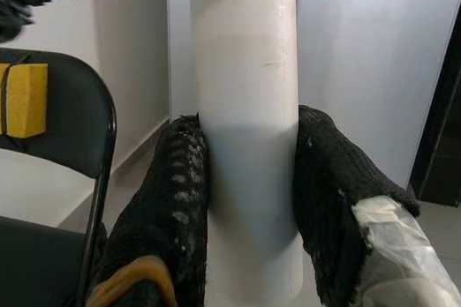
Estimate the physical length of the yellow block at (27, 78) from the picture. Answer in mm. Along its longest axis, the yellow block at (27, 78) measures 119 mm.
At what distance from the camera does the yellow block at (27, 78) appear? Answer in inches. The camera is separated from the yellow block at (27, 78) by 22.6 in.
